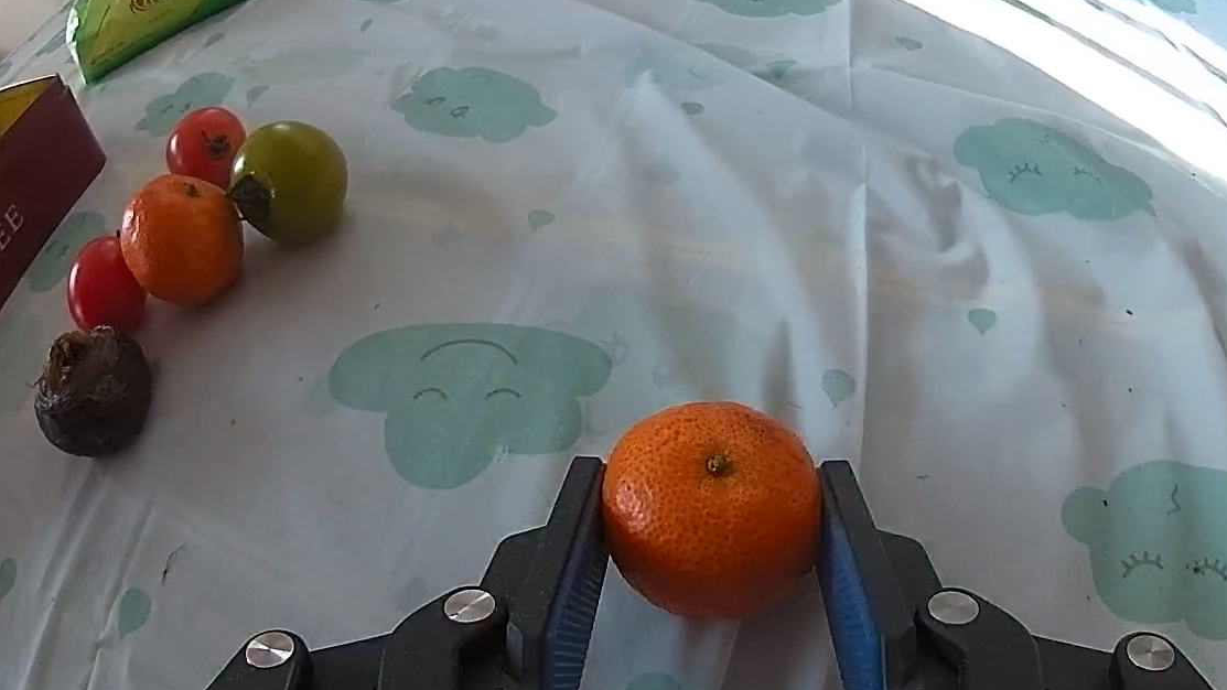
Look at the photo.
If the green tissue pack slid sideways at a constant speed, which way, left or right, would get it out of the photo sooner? left
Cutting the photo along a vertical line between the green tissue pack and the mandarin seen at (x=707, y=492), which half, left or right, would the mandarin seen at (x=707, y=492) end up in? right
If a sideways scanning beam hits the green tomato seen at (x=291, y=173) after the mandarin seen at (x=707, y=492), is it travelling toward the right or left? left
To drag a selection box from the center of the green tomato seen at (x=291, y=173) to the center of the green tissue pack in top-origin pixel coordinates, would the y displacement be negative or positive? negative
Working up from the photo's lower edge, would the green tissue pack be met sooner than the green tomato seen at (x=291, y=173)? no
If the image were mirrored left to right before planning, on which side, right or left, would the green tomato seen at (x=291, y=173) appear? right
